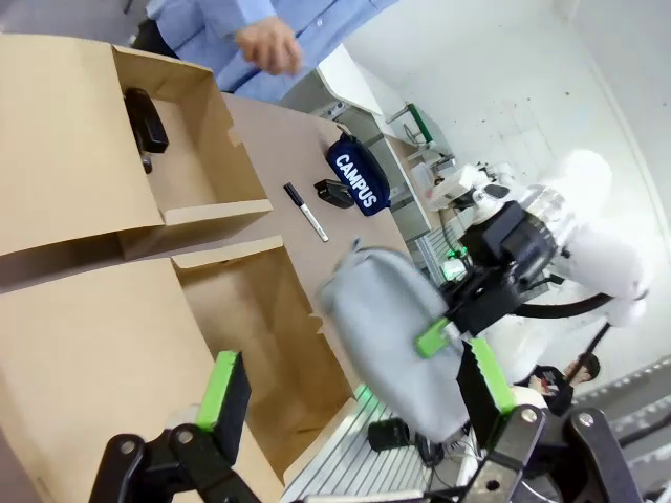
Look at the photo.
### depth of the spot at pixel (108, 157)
Depth: 0.293 m.

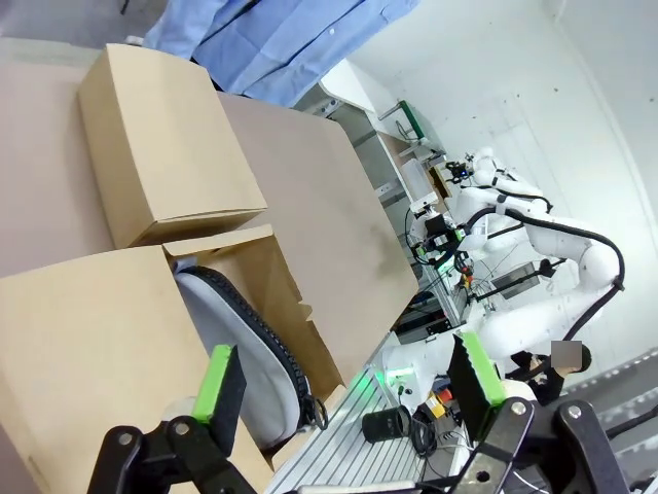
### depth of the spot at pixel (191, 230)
Depth: 0.409 m.

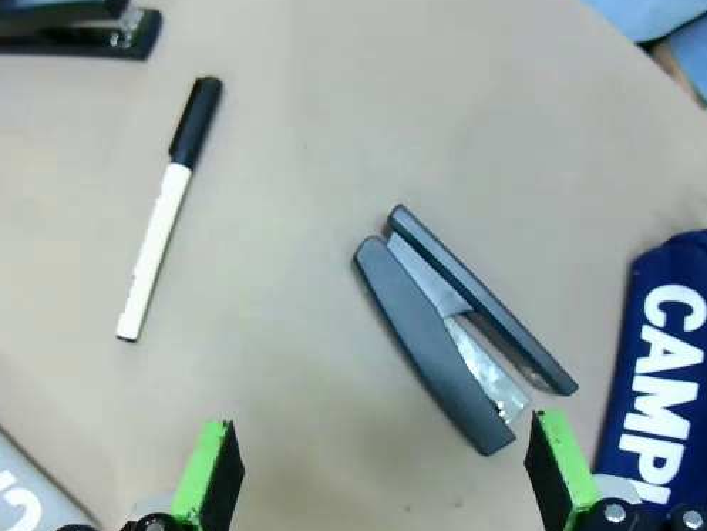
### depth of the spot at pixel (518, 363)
Depth: 0.249 m.

